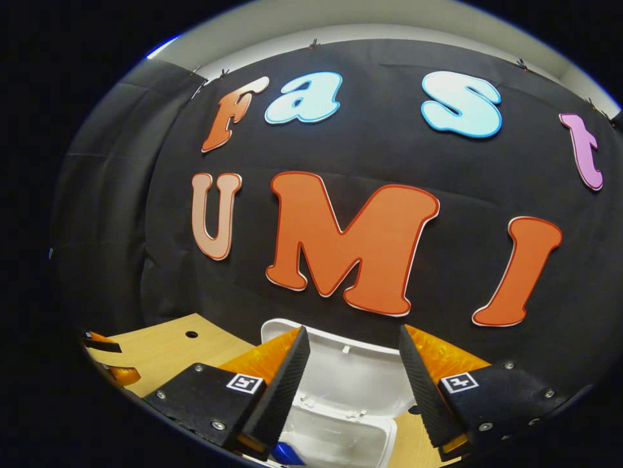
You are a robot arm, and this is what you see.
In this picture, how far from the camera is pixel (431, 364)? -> I'd say 7.3 cm.
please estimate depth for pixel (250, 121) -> Its depth is about 49.3 cm.
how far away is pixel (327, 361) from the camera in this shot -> Close to 17.1 cm.
